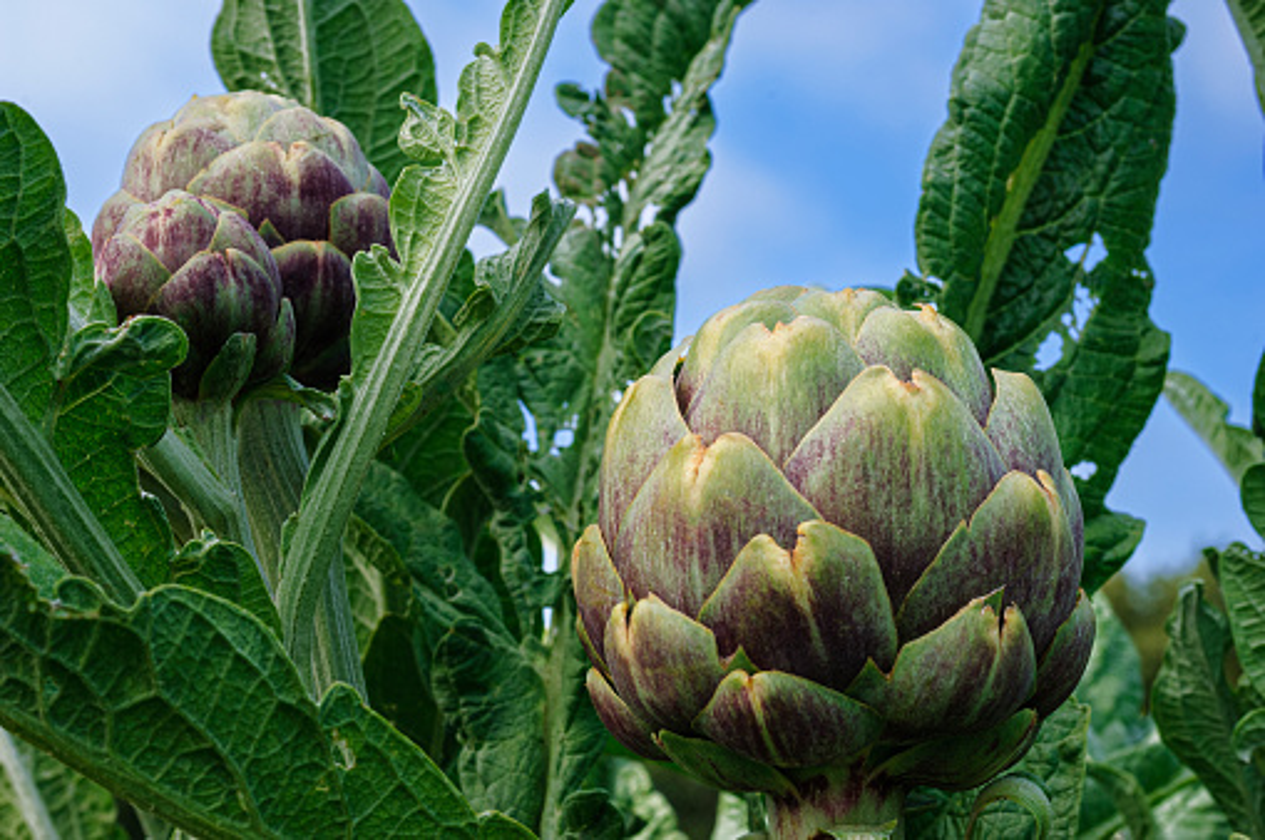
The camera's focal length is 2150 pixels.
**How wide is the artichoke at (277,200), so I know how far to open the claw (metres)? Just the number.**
0.084

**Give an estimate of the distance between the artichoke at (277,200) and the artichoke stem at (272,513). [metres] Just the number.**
0.107

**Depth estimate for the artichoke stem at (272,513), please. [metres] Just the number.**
0.734

